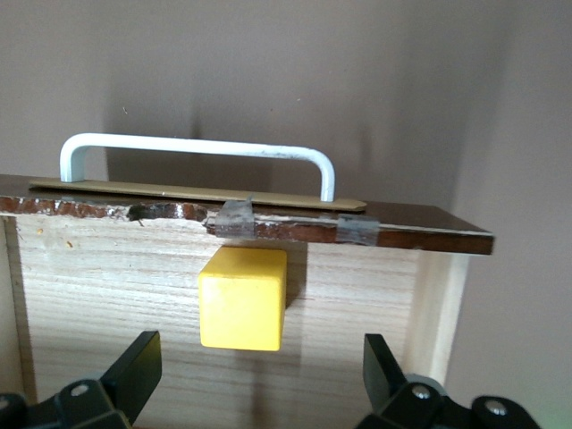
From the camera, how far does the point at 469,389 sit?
1.319ft

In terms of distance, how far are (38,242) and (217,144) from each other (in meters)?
0.166

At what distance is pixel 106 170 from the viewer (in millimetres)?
364

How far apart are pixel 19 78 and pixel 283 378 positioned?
385mm

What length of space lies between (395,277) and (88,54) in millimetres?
350

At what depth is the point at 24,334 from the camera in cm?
27.6

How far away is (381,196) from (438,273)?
143 millimetres

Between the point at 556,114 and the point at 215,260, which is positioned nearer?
the point at 215,260

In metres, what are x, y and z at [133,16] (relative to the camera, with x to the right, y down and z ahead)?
(-0.146, -0.189, 0.324)

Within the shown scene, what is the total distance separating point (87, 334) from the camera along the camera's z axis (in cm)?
27.3

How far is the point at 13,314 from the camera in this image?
0.888ft

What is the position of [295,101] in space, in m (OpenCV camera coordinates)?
(0.007, -0.111, 0.335)

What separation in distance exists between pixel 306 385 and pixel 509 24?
0.358 metres

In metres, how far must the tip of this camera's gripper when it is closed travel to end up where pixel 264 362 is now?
0.119

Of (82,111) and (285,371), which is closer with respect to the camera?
(285,371)

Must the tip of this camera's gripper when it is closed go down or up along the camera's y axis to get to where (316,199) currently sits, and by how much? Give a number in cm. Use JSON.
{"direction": "up", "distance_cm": 6.9}

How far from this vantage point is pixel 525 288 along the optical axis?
1.206ft

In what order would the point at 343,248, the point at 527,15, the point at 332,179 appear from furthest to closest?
the point at 527,15
the point at 343,248
the point at 332,179

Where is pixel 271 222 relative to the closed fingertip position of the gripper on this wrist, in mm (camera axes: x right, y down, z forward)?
(3, -56, 5)

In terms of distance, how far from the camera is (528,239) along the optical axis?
0.354 m

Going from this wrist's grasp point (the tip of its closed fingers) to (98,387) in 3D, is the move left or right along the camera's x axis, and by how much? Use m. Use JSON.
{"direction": "left", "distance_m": 0.048}

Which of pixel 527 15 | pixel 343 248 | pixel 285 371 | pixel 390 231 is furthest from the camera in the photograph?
pixel 527 15

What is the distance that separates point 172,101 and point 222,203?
0.194 meters

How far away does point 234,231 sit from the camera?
170 millimetres

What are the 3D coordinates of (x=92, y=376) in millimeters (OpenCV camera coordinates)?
(-161, 132, 282)

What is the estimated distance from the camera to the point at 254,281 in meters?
0.200

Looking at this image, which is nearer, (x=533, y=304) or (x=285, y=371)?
(x=285, y=371)
